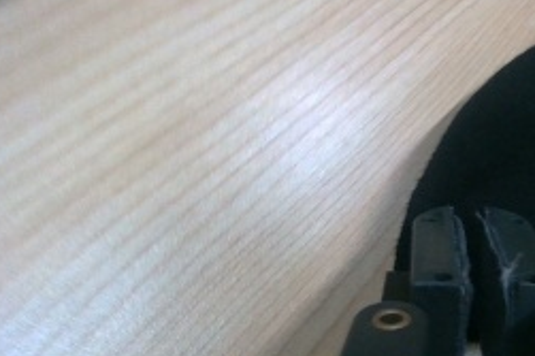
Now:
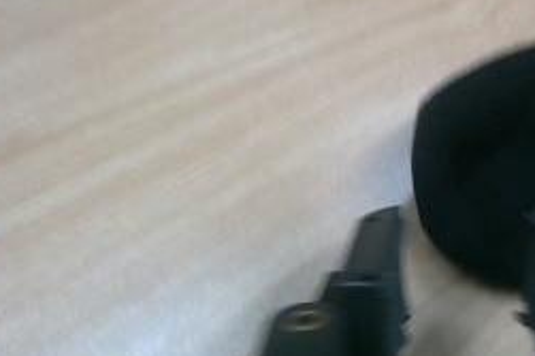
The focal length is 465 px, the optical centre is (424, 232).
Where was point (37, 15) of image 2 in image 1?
out of view
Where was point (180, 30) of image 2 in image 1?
out of view
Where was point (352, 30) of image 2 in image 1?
out of view
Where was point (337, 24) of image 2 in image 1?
out of view
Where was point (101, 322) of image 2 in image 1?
out of view
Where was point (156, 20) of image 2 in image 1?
out of view
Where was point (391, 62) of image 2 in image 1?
out of view
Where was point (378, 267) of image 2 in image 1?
on the gripper
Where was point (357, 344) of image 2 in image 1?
on the gripper
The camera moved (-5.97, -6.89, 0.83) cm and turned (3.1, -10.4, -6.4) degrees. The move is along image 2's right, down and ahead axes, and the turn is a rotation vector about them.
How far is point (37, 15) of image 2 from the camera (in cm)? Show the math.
In image 1: out of view, so can't triangulate
Depth ≈ 15.9 cm
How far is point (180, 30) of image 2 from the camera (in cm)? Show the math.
In image 1: out of view, so can't triangulate
Depth ≈ 16.4 cm
